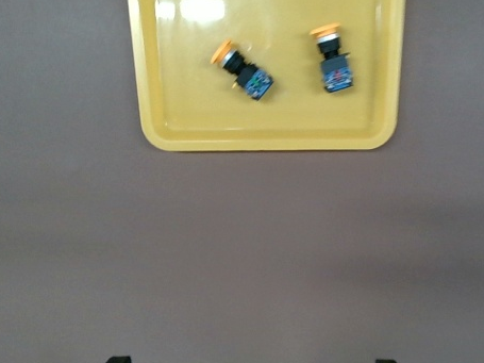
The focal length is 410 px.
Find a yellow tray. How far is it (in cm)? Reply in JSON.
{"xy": [186, 4], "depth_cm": 52.0}
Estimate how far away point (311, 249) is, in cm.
61.8
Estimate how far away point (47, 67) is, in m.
0.55
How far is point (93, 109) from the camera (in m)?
0.56
